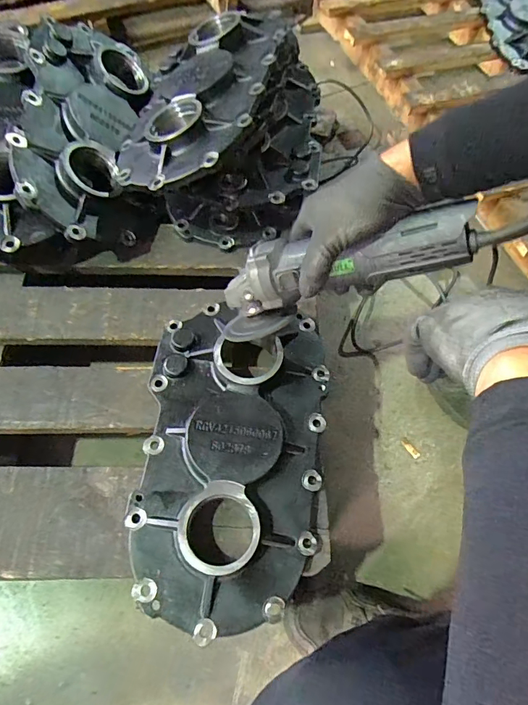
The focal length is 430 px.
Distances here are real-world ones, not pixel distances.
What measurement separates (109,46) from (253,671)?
93.7 cm

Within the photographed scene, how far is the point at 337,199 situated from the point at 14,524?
1.590ft

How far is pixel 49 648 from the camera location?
53.8 centimetres

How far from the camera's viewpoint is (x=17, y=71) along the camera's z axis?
25.15 inches

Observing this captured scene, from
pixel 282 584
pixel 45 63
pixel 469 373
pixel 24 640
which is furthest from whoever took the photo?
pixel 45 63

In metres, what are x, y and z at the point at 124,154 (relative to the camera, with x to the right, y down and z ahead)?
(-0.198, -0.280, 0.615)

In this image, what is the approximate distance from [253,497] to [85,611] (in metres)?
0.30

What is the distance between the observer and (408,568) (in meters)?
0.60

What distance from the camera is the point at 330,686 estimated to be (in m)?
0.19

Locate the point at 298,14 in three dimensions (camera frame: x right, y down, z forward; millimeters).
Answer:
(97, -967, 1258)

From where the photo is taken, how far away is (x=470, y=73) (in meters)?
1.03

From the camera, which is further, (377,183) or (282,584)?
(282,584)

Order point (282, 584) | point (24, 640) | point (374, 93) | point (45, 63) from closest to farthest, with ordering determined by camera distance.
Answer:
point (282, 584), point (24, 640), point (45, 63), point (374, 93)

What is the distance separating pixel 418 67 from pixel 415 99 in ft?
0.36

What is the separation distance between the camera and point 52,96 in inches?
24.15

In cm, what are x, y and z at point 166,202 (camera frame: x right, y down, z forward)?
(-15.2, -23.4, 67.8)

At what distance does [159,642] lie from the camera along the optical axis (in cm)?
54.6

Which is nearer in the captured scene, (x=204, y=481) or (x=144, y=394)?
(x=204, y=481)

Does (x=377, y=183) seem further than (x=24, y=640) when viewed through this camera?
No

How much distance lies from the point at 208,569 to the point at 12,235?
19.47 inches

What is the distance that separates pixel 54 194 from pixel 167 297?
0.640 ft

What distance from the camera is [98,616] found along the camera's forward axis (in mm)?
558

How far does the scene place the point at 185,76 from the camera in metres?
0.63
